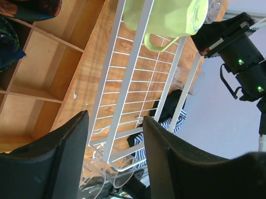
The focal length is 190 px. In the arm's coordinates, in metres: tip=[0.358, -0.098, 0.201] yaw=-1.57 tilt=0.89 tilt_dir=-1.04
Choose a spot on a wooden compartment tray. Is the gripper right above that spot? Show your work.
Wooden compartment tray: pixel (50, 63)
Spot straight below the gripper: (20, 63)
Offset right in the image ≈ 0.045 m
Offset up in the image ≈ -0.010 m
Image right, in the arm's axes = (cos(yaw), sin(yaw)) = (cos(-1.57), sin(-1.57)) = (0.001, -1.000)
Image up, in the arm's axes = (-sin(yaw), cos(yaw)) = (1.000, 0.001)
Move = offset right × image right + offset up × image up = 0.045 × (0.001, -1.000) + (-0.010) × (1.000, 0.001) = (-0.010, -0.045) m
Target = tip + move = (0.358, -0.098) + (-0.010, -0.045) = (0.348, -0.143) m
Length of the move = √((-0.010)² + (-0.045)²) = 0.046 m
Lined up (within 0.02 m)? 0.046 ≥ 0.02, so no
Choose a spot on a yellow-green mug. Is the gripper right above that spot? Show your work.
Yellow-green mug: pixel (166, 7)
Spot straight below the gripper: (20, 63)
Offset right in the image ≈ 0.159 m
Offset up in the image ≈ 0.074 m
Image right, in the arm's axes = (cos(yaw), sin(yaw)) = (cos(-1.57), sin(-1.57)) = (0.001, -1.000)
Image up, in the arm's axes = (-sin(yaw), cos(yaw)) = (1.000, 0.001)
Move = offset right × image right + offset up × image up = 0.159 × (0.001, -1.000) + 0.074 × (1.000, 0.001) = (0.074, -0.159) m
Target = tip + move = (0.358, -0.098) + (0.074, -0.159) = (0.432, -0.257) m
Length of the move = √(0.074² + (-0.159)²) = 0.175 m
Lined up (within 0.02 m)? 0.175 ≥ 0.02, so no
